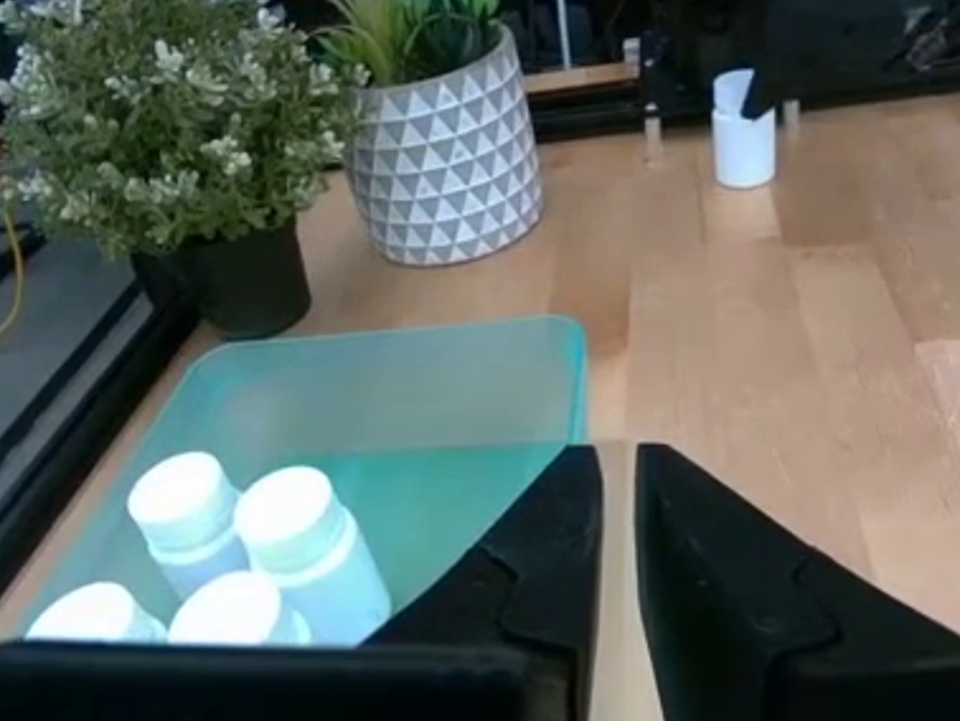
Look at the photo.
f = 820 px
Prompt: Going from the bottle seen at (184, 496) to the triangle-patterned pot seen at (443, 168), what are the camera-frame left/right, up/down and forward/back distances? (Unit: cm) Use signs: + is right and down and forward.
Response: (7.9, -16.5, 20.4)

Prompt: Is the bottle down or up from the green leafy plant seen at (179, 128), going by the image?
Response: down

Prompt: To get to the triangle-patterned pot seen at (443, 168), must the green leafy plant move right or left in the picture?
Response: right

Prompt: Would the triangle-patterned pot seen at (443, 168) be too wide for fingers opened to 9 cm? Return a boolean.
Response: true

